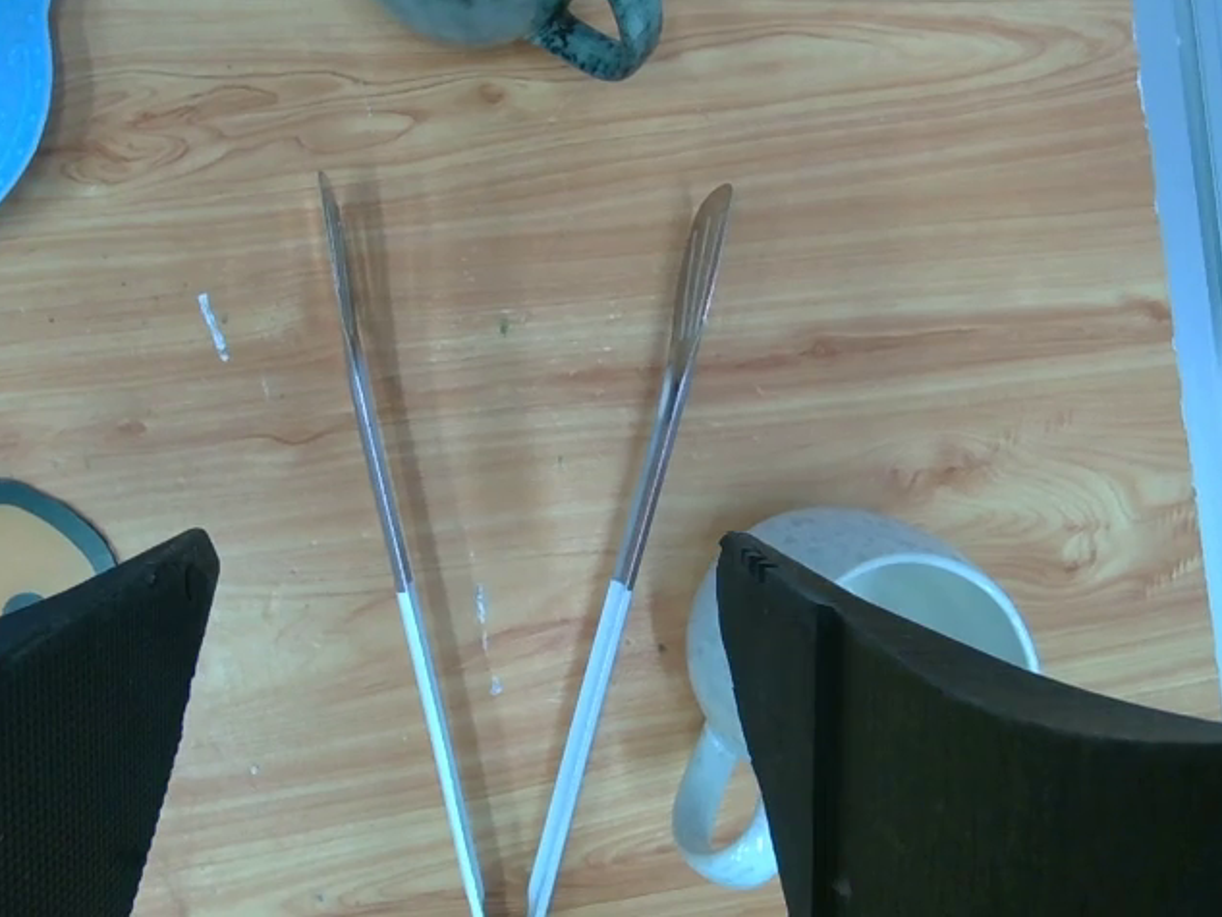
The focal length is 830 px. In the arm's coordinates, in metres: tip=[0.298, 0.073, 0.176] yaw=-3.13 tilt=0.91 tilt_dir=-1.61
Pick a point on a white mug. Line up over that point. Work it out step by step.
White mug: pixel (867, 551)
Where the gripper would land: (460, 518)
Offset right in the picture ≈ 0.116 m
Offset up in the picture ≈ -0.006 m
Picture right, in the arm's axes = (cos(yaw), sin(yaw)) = (cos(-3.13), sin(-3.13)) = (-1.000, -0.012)
Picture up, in the arm's axes = (-sin(yaw), cos(yaw)) = (0.012, -1.000)
Move = offset right × picture right + offset up × picture up = 0.116 × (-1.000, -0.012) + (-0.006) × (0.012, -1.000) = (-0.116, 0.005) m
Goal = tip + move = (0.298, 0.073) + (-0.116, 0.005) = (0.182, 0.078) m
Distance to move = √((-0.116)² + 0.005²) = 0.116 m
Lined up before moving (within 0.02 m)? 0.116 ≥ 0.02, so no
